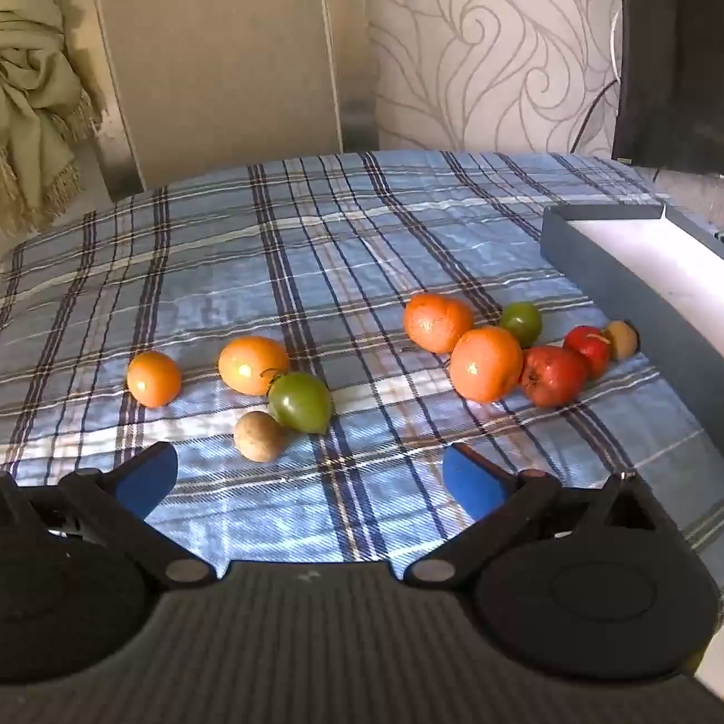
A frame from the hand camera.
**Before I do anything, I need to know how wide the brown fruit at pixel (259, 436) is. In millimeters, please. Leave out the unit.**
26

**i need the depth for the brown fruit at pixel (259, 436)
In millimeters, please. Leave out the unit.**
184

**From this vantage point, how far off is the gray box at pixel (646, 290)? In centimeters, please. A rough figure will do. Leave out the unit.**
19

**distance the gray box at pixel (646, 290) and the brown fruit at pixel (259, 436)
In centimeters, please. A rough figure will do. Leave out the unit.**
24

